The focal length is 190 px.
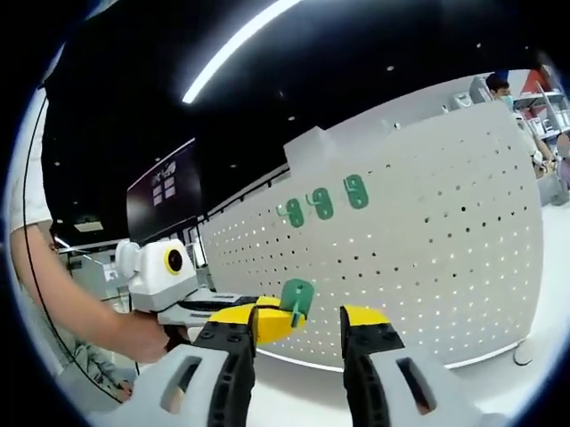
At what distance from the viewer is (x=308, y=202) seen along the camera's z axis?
0.28m

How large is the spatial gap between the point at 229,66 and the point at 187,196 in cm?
190.7

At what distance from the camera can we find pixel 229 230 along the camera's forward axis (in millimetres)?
402

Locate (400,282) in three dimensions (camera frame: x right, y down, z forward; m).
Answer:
(0.136, 0.083, 0.209)

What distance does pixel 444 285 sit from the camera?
0.17m

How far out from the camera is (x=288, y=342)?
1.109ft

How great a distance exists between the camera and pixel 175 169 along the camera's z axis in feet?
2.16

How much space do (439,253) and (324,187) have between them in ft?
0.59

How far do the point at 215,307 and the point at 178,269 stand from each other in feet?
0.18

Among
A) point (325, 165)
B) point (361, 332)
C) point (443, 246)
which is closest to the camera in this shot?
point (361, 332)

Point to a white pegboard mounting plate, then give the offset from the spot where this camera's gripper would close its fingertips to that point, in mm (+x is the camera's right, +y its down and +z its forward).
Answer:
(427, 268), offset (152, 6, 59)

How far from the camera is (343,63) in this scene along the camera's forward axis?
1.71 m

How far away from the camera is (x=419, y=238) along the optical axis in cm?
19.2

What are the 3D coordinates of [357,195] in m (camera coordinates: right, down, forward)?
(0.080, -0.031, 0.234)

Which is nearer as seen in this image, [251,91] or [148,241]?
[148,241]

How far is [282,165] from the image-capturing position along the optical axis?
12.161ft

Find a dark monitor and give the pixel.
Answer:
[160, 192]

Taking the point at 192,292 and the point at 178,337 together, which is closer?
the point at 178,337

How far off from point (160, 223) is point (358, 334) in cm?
85.5
